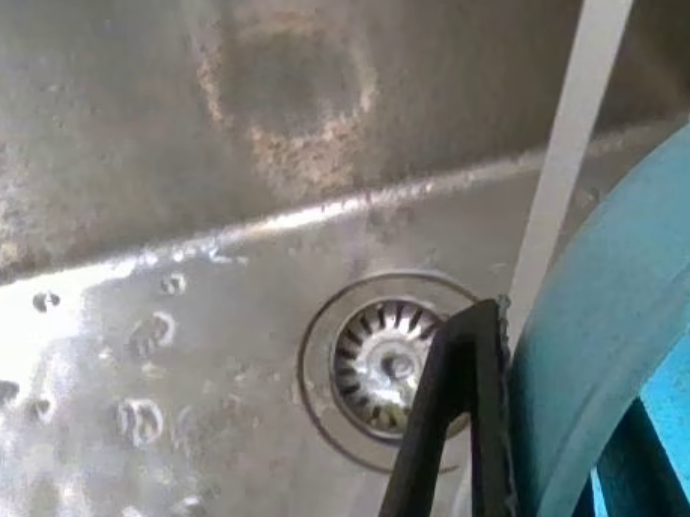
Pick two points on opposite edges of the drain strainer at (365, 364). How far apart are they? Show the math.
Actual span ≈ 10.1 cm
Endpoints: (329, 439), (409, 274)
Span in the image = √((409 - 329)² + (439 - 274)²) = 183 px
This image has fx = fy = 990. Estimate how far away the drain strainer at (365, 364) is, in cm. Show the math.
Depth = focal length × actual span / span in the image = 990 × 10.1 / 183 = 54.6 cm
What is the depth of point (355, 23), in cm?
43.2
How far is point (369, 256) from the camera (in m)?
0.536
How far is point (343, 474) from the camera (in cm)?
49.9
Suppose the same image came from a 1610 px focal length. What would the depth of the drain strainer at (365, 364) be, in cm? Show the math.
Depth = focal length × actual span / span in the image = 1610 × 10.1 / 183 = 88.9 cm
